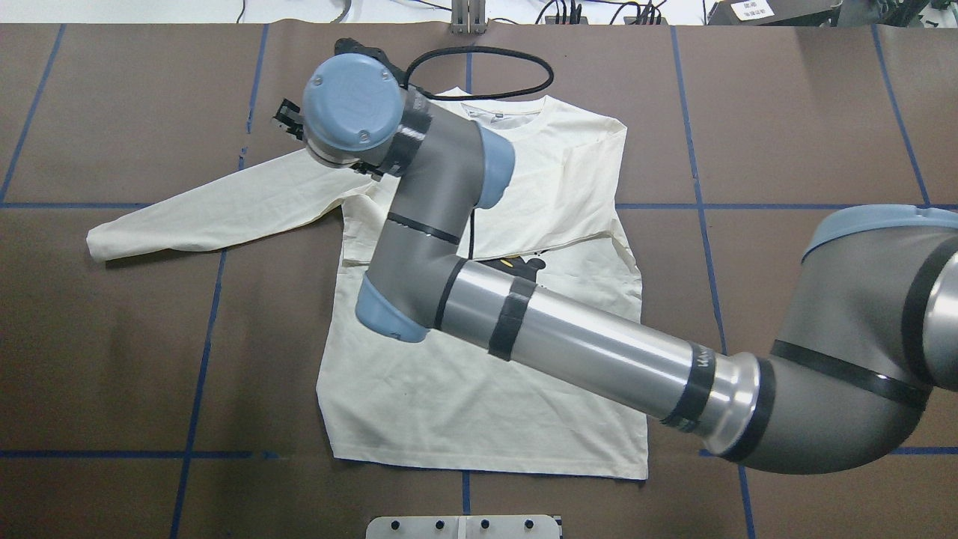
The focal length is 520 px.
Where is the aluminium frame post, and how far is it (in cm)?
(468, 16), 99.0 cm
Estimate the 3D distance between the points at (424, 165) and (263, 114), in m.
0.629
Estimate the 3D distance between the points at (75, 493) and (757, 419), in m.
0.870
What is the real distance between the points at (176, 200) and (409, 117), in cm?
63.9
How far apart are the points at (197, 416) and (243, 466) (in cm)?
10.4
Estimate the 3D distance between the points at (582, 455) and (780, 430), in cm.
38.2
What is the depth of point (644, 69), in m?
1.012
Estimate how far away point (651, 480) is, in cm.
74.6
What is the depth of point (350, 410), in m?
0.762
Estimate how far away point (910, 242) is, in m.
0.396
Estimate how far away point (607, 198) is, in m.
0.894
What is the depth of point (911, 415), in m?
0.402
